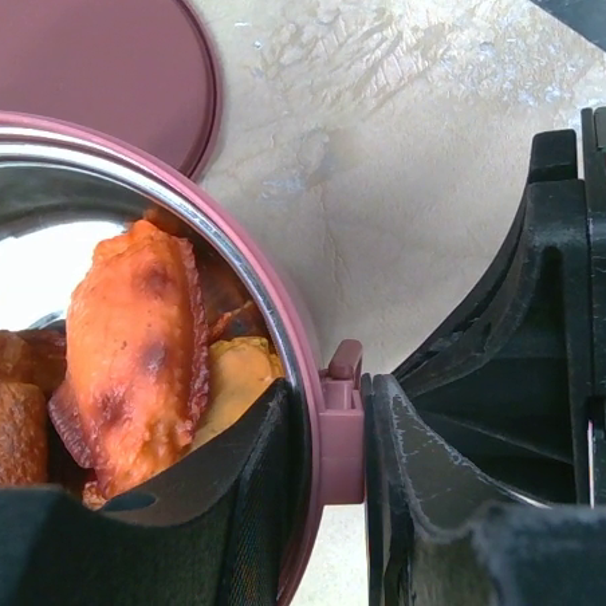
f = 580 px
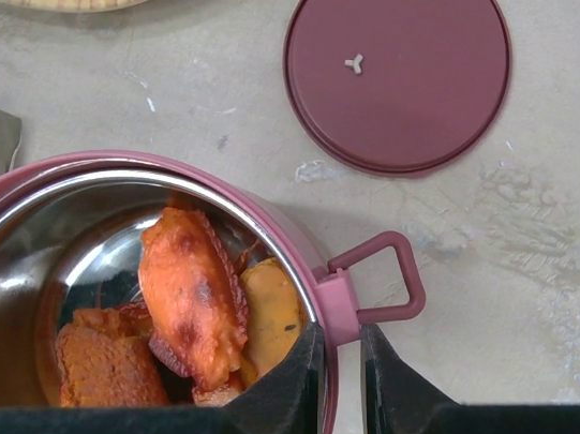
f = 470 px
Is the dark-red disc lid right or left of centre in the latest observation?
Right.

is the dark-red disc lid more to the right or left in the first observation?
Left.

